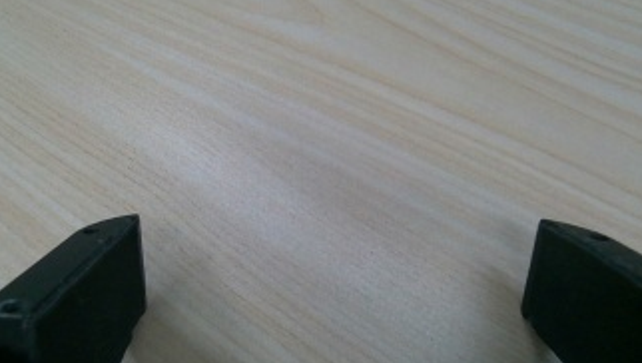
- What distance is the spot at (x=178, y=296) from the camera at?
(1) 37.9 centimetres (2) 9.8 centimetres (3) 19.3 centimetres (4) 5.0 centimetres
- 2
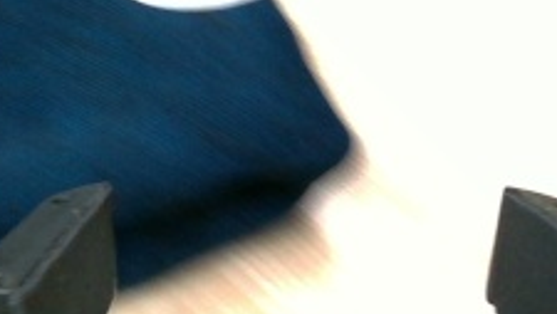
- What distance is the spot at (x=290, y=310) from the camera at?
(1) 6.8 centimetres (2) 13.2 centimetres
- 2
